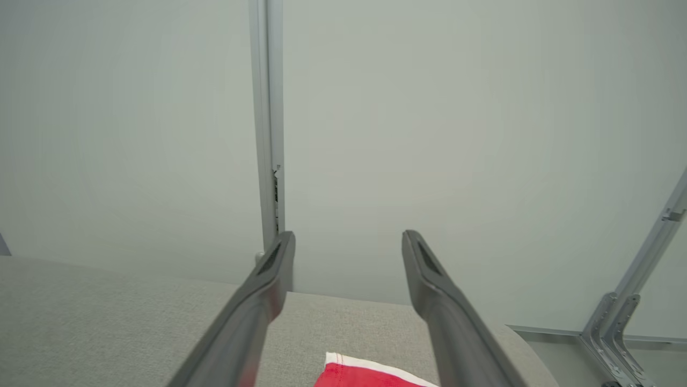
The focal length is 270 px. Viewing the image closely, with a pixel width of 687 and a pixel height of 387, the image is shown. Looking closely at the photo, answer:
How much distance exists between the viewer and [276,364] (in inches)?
12.04

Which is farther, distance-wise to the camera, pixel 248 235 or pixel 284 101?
pixel 248 235

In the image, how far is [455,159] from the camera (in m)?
0.62

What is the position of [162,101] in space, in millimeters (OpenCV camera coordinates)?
(-439, -276, 633)

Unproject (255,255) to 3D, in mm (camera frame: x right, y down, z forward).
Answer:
(-251, 117, 761)

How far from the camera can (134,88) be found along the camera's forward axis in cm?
62.7

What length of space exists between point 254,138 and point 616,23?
2.668 feet

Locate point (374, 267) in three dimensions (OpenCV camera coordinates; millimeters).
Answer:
(90, 149, 742)

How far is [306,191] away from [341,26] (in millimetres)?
371

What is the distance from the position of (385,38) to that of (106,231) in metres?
0.94

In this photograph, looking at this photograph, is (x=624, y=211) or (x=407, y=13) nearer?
(x=407, y=13)

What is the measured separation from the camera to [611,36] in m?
0.50

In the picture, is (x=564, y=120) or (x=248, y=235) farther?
(x=248, y=235)

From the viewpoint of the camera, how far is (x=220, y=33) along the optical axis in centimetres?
57.0

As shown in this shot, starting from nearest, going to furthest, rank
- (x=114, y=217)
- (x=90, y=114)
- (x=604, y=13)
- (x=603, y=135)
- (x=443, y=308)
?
(x=443, y=308)
(x=604, y=13)
(x=603, y=135)
(x=90, y=114)
(x=114, y=217)

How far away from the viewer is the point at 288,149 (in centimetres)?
64.7

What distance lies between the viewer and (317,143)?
0.64 m

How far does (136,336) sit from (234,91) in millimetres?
527

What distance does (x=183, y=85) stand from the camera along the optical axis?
0.61m

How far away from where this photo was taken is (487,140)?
595 mm

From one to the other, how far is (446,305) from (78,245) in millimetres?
1142

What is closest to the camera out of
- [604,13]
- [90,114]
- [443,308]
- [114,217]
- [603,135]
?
[443,308]

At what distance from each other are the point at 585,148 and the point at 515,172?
0.16 m
